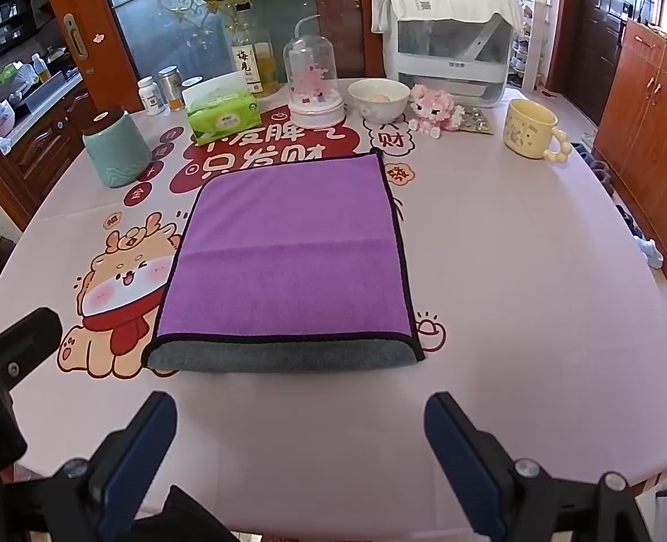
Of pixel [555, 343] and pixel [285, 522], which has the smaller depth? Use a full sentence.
Of pixel [555, 343] and pixel [285, 522], the shallower in depth is pixel [285, 522].
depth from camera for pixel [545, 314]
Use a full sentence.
The depth of pixel [545, 314] is 0.357 metres.
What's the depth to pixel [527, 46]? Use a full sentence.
The camera's distance to pixel [527, 46] comes out to 2.321 metres.
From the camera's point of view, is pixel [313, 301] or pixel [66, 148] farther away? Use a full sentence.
In this photo, of pixel [66, 148] and pixel [313, 301], the more distant one is pixel [66, 148].
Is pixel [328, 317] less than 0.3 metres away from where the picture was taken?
Nope.
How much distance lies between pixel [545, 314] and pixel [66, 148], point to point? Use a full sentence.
A straight line from pixel [545, 314] to pixel [66, 148] would be 2.029 metres long.
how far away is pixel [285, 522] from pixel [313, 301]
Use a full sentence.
The Euclidean distance from pixel [313, 301] to pixel [285, 522] measures 0.228 metres.
